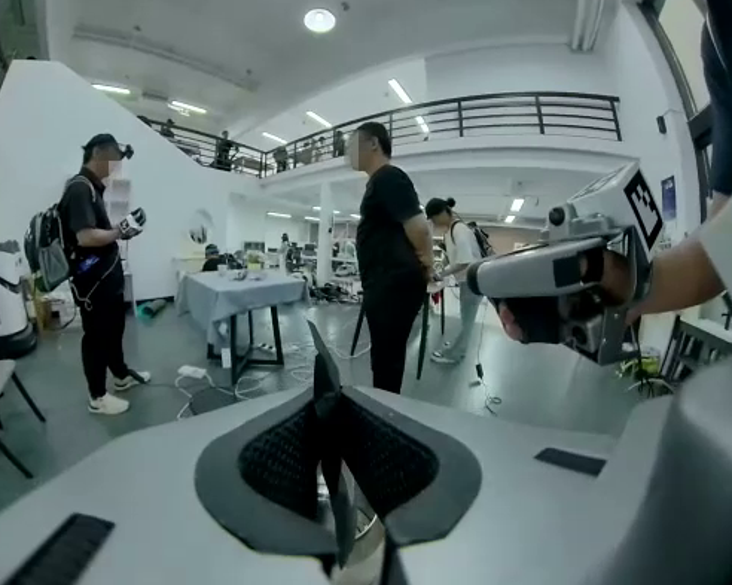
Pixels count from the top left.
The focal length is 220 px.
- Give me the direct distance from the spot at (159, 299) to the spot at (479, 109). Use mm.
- ~6409 mm
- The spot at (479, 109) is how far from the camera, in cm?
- ~313.7 cm
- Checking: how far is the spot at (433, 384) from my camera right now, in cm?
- ~185.1 cm
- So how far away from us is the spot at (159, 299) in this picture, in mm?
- ~2766 mm
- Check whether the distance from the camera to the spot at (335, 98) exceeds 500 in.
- no
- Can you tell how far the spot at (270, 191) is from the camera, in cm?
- ~563.0 cm
